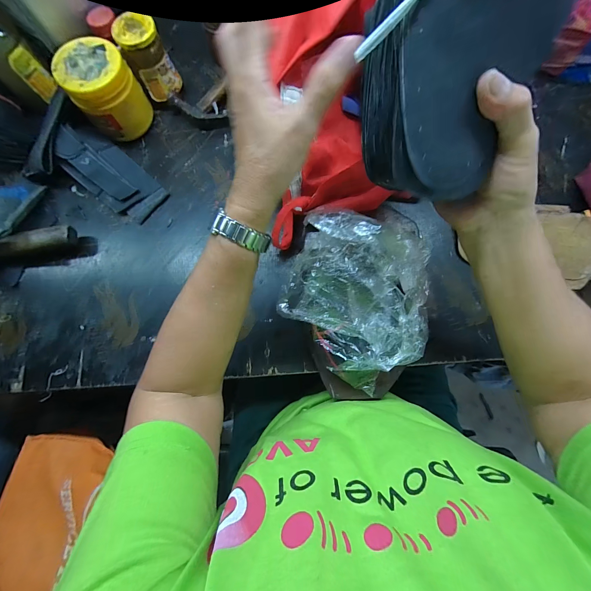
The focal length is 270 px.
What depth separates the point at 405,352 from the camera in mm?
287

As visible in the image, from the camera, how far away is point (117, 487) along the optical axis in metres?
0.19

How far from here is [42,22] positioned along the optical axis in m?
0.36

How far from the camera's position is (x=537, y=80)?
0.46 metres

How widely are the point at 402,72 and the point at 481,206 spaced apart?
4.90 inches

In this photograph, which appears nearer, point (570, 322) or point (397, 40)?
point (397, 40)

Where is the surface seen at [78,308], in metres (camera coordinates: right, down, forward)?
(-0.321, 0.020, 0.396)

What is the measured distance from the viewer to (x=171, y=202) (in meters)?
0.43

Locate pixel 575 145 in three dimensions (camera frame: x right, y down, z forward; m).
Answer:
(0.448, -0.240, 0.429)

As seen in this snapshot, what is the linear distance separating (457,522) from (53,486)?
65.2 centimetres

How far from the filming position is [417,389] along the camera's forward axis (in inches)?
17.81

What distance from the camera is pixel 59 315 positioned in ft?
1.31

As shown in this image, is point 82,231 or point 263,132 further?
point 82,231

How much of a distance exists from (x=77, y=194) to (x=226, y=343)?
383 millimetres

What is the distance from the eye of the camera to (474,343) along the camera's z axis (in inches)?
14.46

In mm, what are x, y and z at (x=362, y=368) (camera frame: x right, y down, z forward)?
(75, 82, 300)

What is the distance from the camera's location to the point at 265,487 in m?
0.21

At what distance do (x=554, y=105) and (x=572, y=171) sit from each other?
0.13 m

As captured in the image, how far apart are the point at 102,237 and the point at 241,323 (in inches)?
12.08

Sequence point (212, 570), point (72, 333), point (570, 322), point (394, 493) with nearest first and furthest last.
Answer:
1. point (212, 570)
2. point (394, 493)
3. point (570, 322)
4. point (72, 333)

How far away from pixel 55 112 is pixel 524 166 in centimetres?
58.8

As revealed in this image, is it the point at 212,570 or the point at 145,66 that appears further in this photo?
the point at 145,66

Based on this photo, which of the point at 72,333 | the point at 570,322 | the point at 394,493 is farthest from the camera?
the point at 72,333
